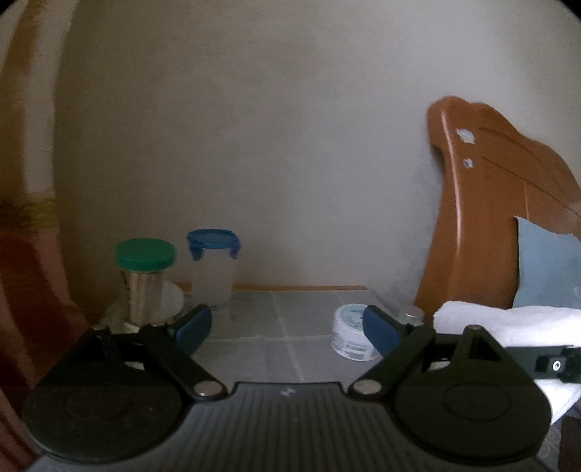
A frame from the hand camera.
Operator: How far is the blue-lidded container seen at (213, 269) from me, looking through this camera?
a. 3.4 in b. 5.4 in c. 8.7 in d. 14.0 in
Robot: d.
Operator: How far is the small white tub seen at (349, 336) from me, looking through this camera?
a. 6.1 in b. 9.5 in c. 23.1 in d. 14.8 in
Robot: d.
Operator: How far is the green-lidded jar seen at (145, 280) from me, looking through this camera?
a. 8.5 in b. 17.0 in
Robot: a.
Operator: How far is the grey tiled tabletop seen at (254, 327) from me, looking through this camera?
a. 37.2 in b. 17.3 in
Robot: b.
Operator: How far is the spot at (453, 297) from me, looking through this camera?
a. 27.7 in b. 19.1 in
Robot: b.
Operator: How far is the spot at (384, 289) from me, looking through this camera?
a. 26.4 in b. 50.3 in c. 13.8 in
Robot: a.
